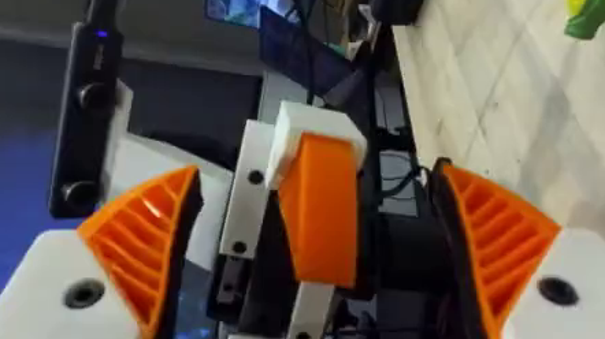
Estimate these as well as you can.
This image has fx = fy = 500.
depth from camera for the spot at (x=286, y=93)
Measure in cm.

279 cm

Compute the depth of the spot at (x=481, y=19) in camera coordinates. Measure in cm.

46 cm

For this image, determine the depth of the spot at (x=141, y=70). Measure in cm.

287 cm

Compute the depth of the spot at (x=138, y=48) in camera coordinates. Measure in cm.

291 cm

